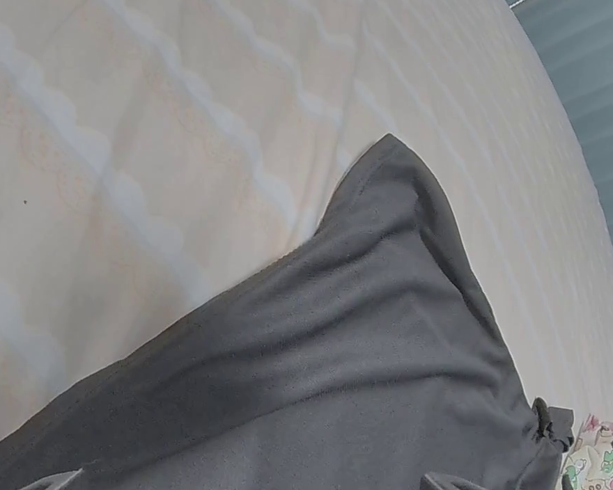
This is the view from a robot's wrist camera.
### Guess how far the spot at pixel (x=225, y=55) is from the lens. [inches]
Approximately 8.6 inches.

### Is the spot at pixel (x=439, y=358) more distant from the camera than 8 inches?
Yes.

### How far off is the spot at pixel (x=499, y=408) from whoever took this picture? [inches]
Approximately 12.8 inches.

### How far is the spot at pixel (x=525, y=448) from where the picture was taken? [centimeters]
Approximately 35.6 centimeters.

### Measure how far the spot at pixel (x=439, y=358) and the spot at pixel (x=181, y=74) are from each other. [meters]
Approximately 0.266 meters.

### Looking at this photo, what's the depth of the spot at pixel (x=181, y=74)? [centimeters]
Approximately 19.5 centimeters.

